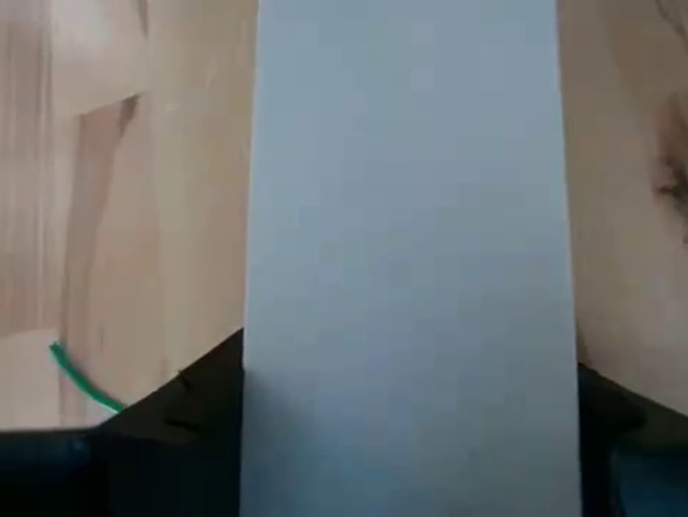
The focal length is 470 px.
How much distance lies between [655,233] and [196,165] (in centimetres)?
11.8

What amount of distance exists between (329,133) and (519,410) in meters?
0.055

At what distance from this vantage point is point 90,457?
35mm

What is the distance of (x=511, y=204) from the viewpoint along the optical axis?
0.078m

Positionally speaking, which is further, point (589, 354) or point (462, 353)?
point (589, 354)

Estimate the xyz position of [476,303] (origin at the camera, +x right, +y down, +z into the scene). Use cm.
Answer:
(2.1, 0.7, 7.6)

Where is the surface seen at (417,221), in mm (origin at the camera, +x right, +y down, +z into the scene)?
(12, -6, 79)

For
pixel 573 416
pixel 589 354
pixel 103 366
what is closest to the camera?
pixel 573 416

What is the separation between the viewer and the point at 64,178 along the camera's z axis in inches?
6.05

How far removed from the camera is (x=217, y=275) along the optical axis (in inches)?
5.17

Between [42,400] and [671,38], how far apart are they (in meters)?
0.196

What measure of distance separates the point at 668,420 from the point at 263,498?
5.9 centimetres

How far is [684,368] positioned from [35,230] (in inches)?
7.28

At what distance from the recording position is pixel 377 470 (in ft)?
0.242

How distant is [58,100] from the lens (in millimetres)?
160

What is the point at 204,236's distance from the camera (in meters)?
0.134

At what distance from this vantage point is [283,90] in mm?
85

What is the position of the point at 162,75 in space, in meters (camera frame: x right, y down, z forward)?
(-0.057, -0.057, 0.146)

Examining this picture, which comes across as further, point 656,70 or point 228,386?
point 656,70

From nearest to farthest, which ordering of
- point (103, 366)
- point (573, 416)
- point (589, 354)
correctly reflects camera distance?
point (573, 416) < point (589, 354) < point (103, 366)

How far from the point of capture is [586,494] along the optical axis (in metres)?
0.067

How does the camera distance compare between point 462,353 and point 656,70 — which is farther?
point 656,70

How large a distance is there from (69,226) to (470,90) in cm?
13.1
